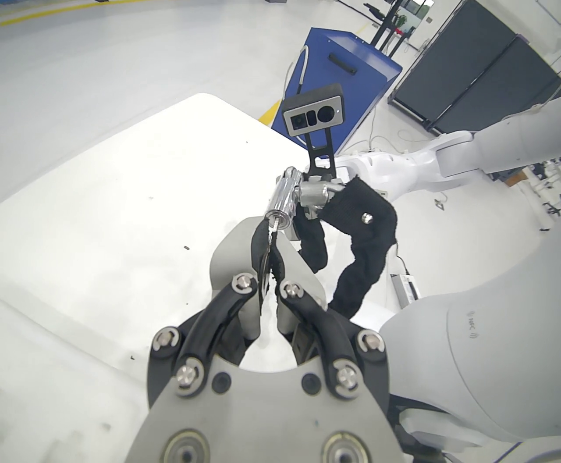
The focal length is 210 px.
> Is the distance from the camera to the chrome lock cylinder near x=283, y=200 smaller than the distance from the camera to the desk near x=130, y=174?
yes
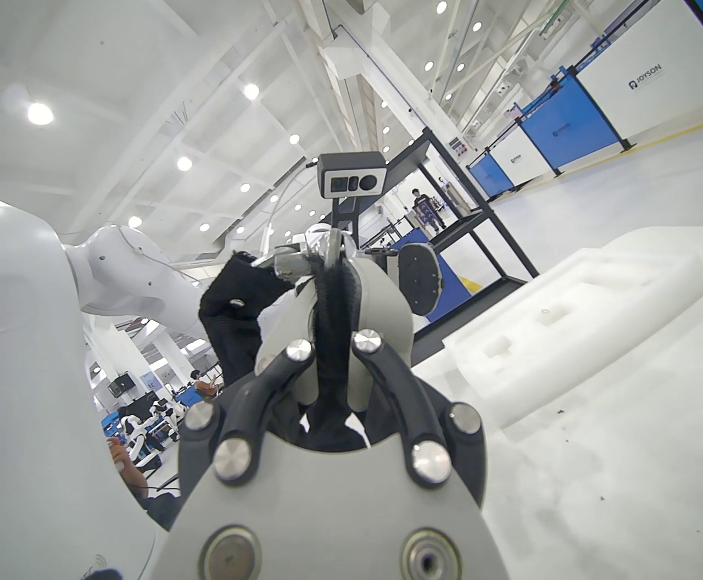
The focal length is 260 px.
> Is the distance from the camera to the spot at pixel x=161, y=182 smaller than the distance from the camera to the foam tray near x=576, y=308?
no
